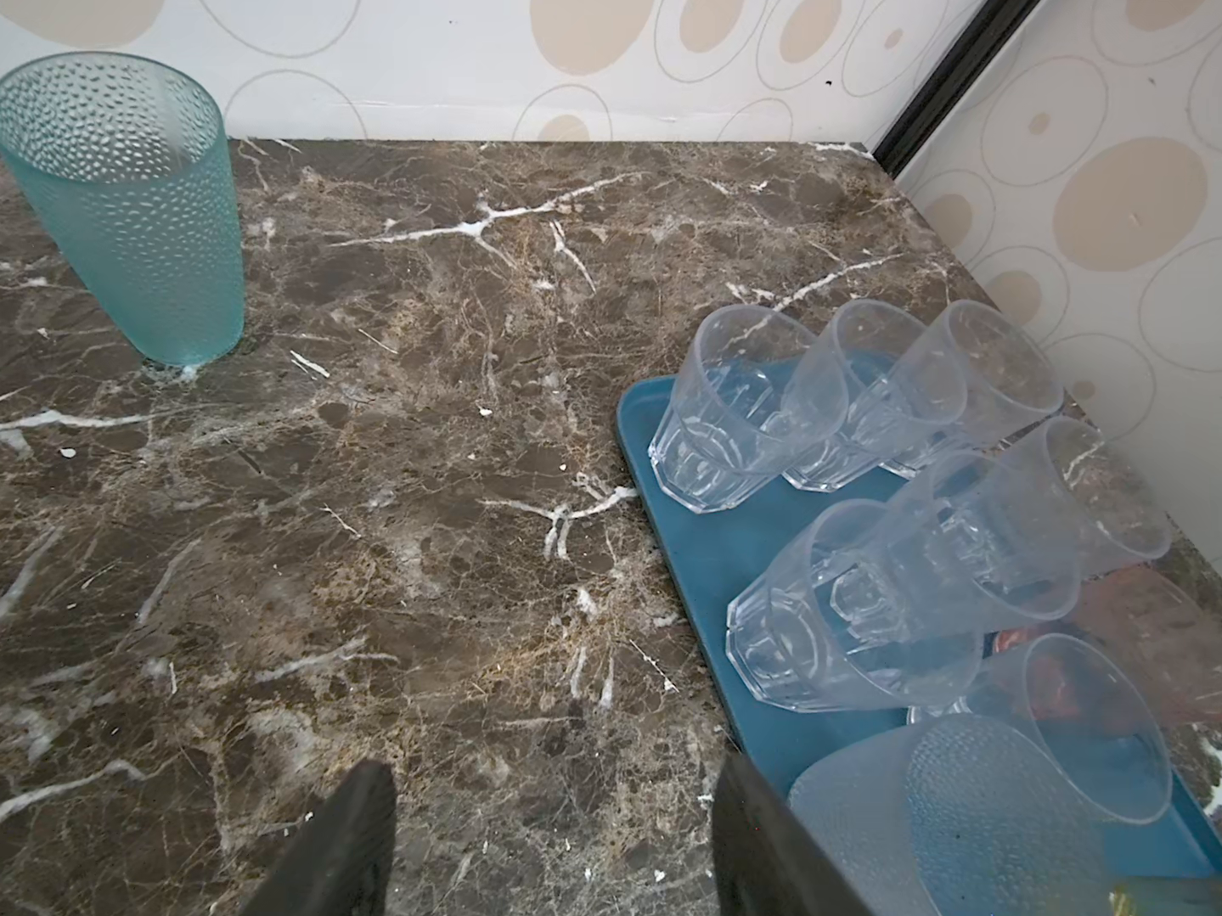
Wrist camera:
Input: How wide is the frosted tumbler seen at (x=107, y=128) from the gripper's point of view? Report lengths in millimetres. Roughly is fine. Just the number.
Output: 80
Input: Please tell me whether the frosted tumbler seen at (x=107, y=128) or the blue tray is farther from the camera.
Output: blue tray
